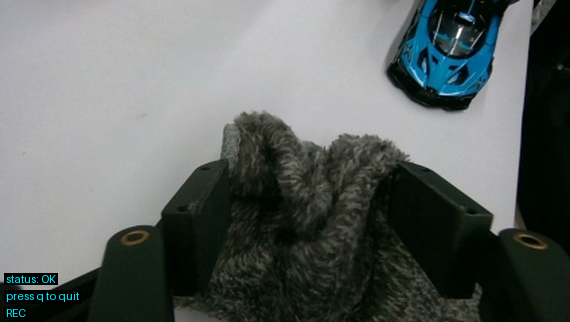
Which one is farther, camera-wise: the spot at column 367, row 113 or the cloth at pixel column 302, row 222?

I'd go with the spot at column 367, row 113.

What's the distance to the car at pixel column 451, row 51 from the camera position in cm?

About 21.5 cm from the camera.

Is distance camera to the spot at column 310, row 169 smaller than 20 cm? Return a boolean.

True

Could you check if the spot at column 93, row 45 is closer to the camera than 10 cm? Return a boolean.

False

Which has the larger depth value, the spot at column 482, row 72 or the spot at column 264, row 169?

The spot at column 482, row 72.

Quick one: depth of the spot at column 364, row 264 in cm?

10.5 cm from the camera.

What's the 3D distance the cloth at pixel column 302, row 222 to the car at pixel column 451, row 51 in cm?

They're about 20.0 cm apart.

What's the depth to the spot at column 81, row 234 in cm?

About 16.5 cm.

